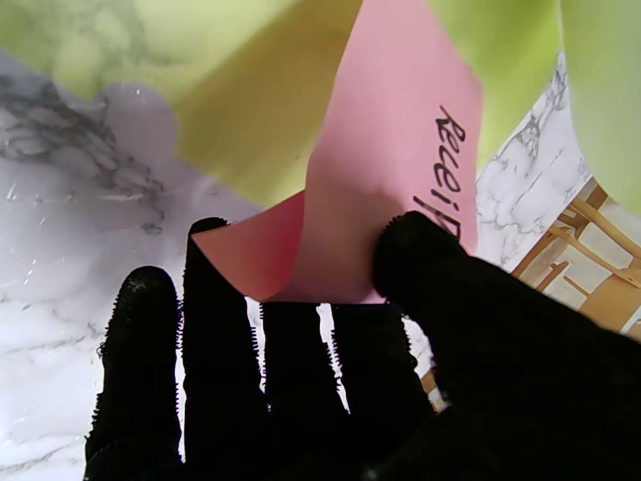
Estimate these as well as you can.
[request] Pixel (x=238, y=127) is how far from the camera?
[reply] 0.15 metres
[request] Which one is closer up, pixel (x=350, y=60) or pixel (x=292, y=189)?
[reply] pixel (x=350, y=60)
[request] Which is more close to camera, pixel (x=515, y=74) or pixel (x=19, y=155)?
[reply] pixel (x=19, y=155)
